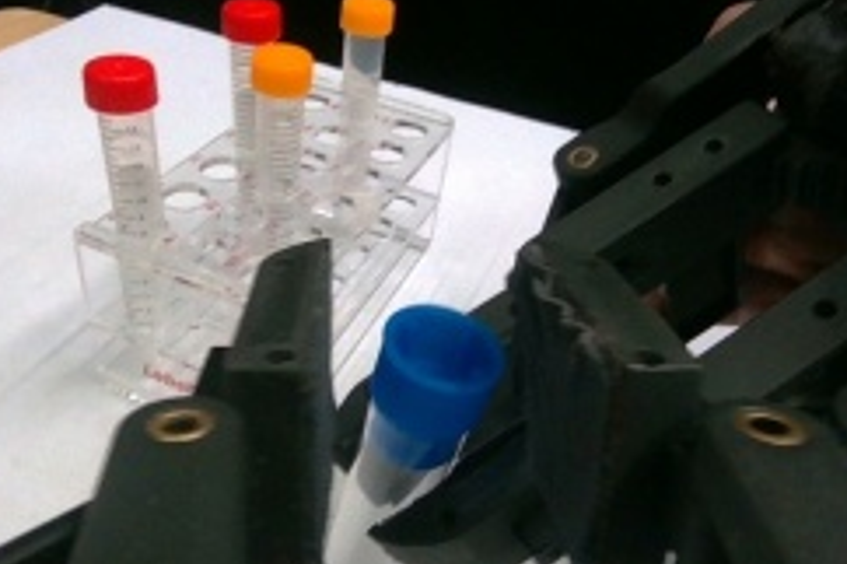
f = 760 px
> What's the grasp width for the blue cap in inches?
0.6 in
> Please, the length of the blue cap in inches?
0.9 in
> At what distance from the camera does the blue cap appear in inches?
3.8 in
